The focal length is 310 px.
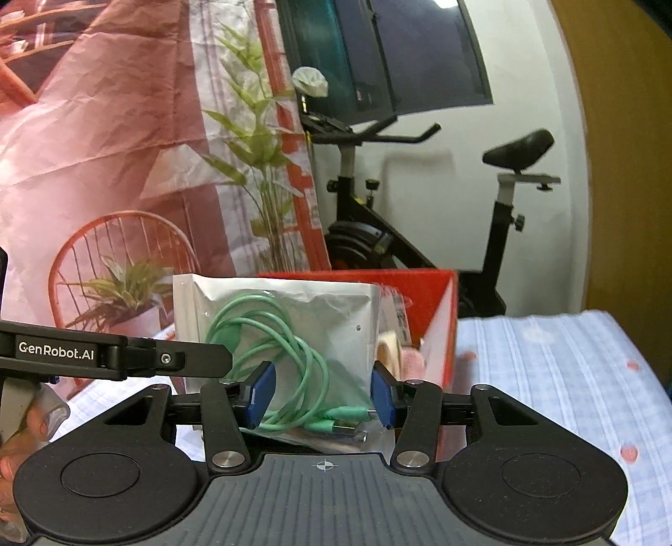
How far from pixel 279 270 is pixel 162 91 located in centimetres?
66.3

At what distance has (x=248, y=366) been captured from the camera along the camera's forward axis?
0.505 ft

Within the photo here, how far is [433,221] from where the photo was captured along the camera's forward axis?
123.0 cm

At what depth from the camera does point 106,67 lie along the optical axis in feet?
1.552

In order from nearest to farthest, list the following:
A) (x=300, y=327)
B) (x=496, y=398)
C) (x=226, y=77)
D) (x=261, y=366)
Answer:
1. (x=496, y=398)
2. (x=261, y=366)
3. (x=300, y=327)
4. (x=226, y=77)

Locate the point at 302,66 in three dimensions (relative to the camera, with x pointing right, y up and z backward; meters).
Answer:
(-0.108, 1.289, -1.441)

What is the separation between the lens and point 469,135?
1.001 m

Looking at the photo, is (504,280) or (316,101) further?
(316,101)

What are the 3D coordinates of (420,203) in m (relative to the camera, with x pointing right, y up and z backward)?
(0.420, 0.379, -1.239)

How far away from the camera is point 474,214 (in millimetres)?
1109

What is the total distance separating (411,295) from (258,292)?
0.966 feet

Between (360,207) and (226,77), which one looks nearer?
(226,77)

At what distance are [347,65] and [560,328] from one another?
162.3 cm

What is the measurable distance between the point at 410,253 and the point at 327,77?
1.153 meters

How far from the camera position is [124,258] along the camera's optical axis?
625 mm

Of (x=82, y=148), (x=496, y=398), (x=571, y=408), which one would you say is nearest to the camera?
(x=496, y=398)

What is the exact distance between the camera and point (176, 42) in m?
0.593

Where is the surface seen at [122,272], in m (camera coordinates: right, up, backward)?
(-0.464, 0.048, -0.624)

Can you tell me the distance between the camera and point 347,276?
1.418ft

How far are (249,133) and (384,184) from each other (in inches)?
26.95

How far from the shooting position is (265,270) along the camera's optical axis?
3.169 ft

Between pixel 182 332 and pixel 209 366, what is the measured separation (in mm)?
35

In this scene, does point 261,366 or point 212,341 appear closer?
point 261,366
